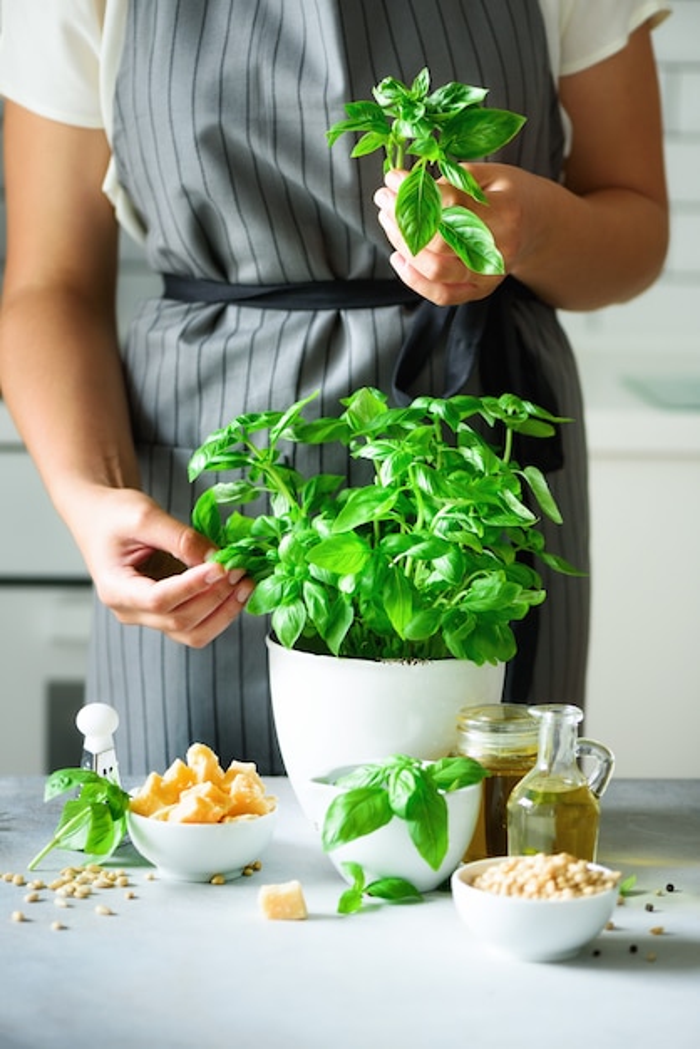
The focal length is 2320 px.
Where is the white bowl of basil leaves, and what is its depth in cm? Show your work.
Location: (399, 820)
Opposite edges: (322, 835), (479, 803)
Size in the image = sqrt((479 - 322)^2 + (835 - 803)^2) = 160 px
Physical size: about 10.8 cm
Distance = focal length * physical size / size in the image = 2320 * 10.8 / 160 = 156.6 cm
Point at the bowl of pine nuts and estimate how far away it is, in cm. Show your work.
Location: (535, 904)
Opposite edges: (454, 902), (615, 905)
Size in the image = sqrt((615 - 454)^2 + (905 - 902)^2) = 161 px
Physical size: about 10.2 cm
Distance = focal length * physical size / size in the image = 2320 * 10.2 / 161 = 147.0 cm
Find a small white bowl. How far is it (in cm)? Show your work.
Location: (397, 838)
Opposite edges: (317, 828), (468, 843)
Size in the image = sqrt((468 - 317)^2 + (843 - 828)^2) = 152 px
Physical size: about 10.3 cm
Distance = focal length * physical size / size in the image = 2320 * 10.3 / 152 = 157.2 cm
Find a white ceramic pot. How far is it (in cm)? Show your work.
Location: (369, 709)
Opposite edges: (275, 719), (501, 692)
Size in the image = sqrt((501 - 275)^2 + (719 - 692)^2) = 228 px
Physical size: about 16.0 cm
Distance = focal length * physical size / size in the image = 2320 * 16.0 / 228 = 162.8 cm
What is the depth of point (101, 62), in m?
2.03
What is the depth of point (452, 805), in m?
1.56
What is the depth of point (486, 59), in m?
1.98
